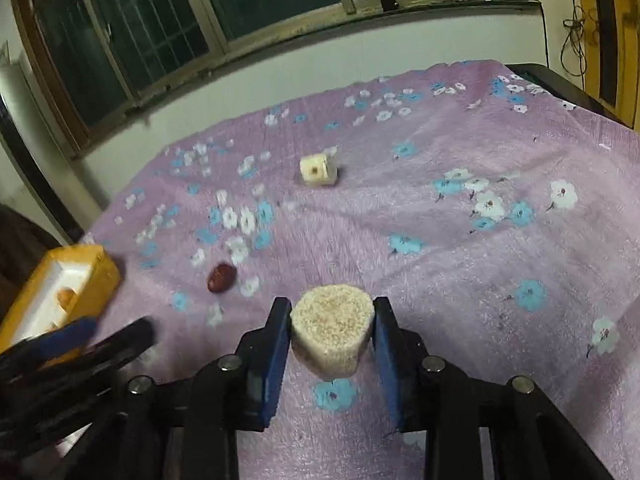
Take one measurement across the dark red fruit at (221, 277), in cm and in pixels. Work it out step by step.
Real span: about 2.7 cm
Edge pixels: (214, 294), (229, 263)
Span in the image = sqrt((229 - 214)^2 + (294 - 263)^2) = 34 px
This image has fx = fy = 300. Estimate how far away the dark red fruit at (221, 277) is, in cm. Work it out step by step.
Distance from the camera = focal length * real span / span in the image = 300 * 2.7 / 34 = 23.8 cm
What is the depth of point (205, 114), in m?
1.256
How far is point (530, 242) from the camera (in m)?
0.173
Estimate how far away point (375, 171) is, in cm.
28.9
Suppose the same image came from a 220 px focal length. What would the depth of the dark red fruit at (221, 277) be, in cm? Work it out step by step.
Distance from the camera = focal length * real span / span in the image = 220 * 2.7 / 34 = 17.5 cm
